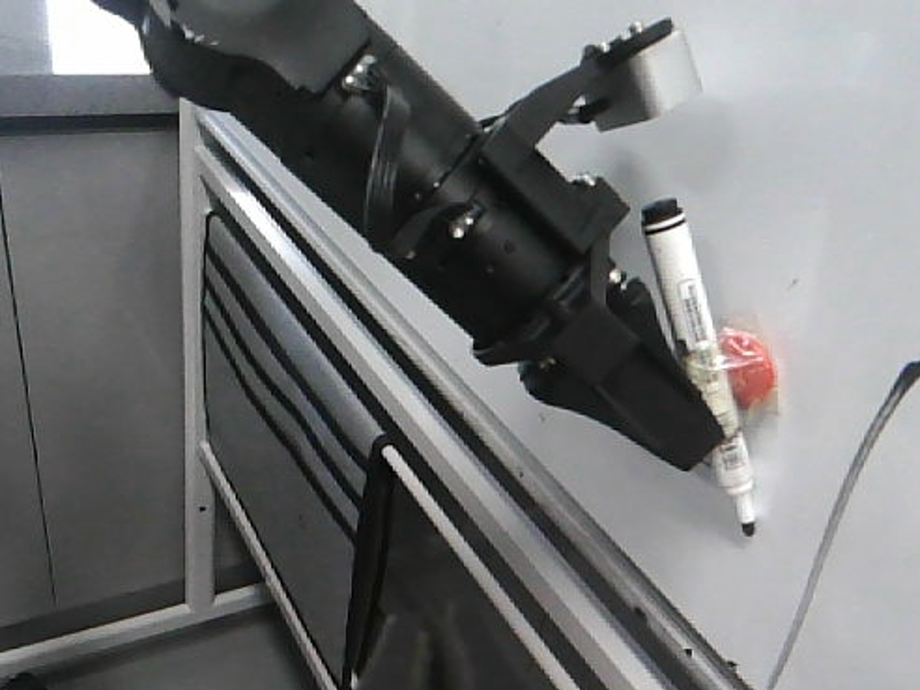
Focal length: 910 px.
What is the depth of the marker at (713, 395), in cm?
35.4
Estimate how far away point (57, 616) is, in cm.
122.7
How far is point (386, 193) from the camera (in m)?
0.294
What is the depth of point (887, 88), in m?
0.281
